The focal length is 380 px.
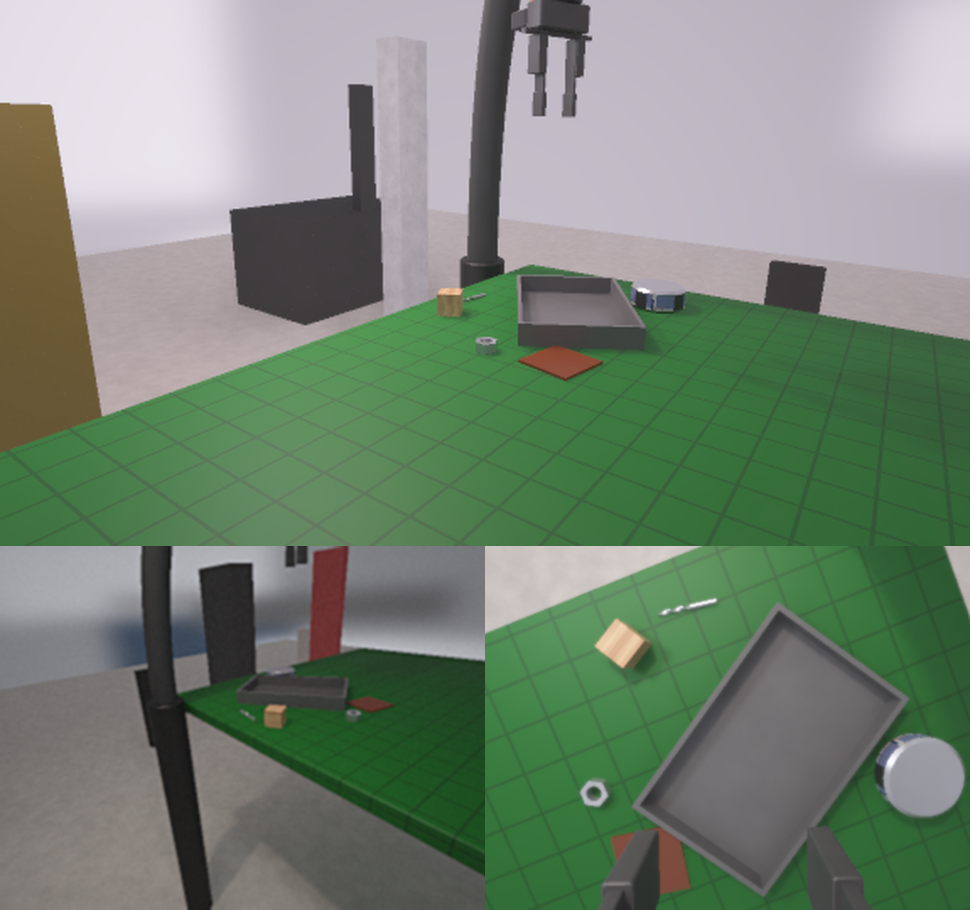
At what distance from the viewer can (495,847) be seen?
43.9 centimetres

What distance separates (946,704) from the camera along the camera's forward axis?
1.332 feet

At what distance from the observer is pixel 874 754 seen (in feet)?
1.36

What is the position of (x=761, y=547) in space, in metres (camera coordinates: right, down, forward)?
(0.037, -0.192, 0.388)

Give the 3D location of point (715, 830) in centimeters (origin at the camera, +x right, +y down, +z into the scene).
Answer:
(-1.2, 11.2, 42.8)

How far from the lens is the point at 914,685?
40.4cm

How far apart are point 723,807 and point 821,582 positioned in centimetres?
26.6

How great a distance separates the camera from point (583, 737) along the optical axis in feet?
1.38

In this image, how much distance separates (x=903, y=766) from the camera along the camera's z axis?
38.1cm

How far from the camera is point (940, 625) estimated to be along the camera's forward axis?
39.4cm

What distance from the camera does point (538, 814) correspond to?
43.3 centimetres

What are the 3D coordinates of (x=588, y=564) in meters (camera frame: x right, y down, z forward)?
(-0.406, -0.485, 1.099)

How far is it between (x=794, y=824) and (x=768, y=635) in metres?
0.21

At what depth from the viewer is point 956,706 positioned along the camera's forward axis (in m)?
0.41
